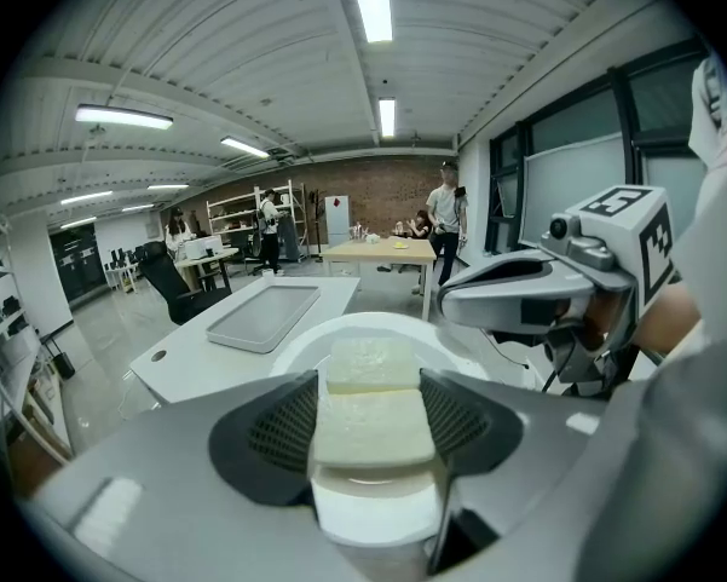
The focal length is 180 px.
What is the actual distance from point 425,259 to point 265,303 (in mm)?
1077

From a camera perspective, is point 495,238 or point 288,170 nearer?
point 495,238

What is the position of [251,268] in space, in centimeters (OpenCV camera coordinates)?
(-260.9, -51.8, 386.3)

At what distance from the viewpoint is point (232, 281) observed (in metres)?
3.142

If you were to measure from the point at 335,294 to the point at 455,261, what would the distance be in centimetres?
374.7

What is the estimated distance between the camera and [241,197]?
12.108 ft

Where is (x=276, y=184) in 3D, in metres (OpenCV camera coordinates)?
(-2.208, -2.653, 3.954)

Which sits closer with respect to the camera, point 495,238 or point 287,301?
point 287,301

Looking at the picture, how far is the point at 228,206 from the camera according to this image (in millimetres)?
4120

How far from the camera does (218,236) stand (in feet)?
6.618

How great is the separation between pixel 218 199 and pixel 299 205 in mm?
2991

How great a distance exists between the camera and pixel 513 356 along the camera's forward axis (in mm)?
1125

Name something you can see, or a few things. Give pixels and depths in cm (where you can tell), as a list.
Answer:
- grey tray [266, 316]: 52.7 cm
- white round plate [438, 335]

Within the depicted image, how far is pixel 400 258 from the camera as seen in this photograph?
131.9cm

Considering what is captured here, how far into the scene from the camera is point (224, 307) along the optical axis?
2.032 feet

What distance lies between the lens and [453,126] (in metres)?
2.391

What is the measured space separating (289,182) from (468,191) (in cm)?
364.5

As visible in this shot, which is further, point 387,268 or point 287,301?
point 387,268
